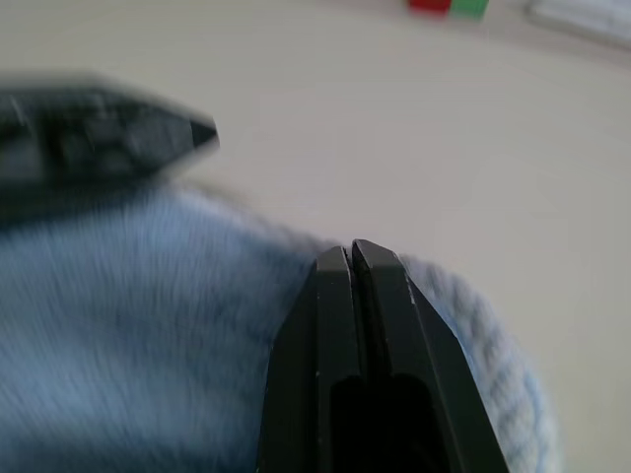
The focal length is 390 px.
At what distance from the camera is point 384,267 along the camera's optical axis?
77 mm

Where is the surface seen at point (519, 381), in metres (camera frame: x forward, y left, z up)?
(0.083, -0.044, -0.031)

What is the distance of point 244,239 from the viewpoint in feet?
0.348

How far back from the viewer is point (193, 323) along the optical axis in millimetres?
89

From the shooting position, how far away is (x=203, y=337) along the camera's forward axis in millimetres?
87

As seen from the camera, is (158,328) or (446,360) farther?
(158,328)

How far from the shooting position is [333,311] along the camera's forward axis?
0.068m

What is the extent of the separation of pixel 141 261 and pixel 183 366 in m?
0.030

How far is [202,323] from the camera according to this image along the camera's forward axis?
0.089 m

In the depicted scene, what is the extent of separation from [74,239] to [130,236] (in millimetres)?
13

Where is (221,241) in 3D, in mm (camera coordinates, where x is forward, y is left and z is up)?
(105, 24, -2)

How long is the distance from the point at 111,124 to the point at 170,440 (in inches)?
3.19

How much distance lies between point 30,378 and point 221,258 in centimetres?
4.7

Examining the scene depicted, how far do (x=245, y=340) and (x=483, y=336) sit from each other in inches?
2.11

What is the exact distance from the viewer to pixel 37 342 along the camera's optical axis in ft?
0.265

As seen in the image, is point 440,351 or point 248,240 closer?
point 440,351

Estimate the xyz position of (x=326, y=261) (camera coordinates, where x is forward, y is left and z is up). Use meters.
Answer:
(0.082, -0.003, -0.005)

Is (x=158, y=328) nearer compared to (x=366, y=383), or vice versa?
(x=366, y=383)

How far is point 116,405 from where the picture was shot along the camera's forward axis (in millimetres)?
76

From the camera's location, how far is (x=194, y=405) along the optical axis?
0.252 feet

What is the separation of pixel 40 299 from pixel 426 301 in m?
0.084
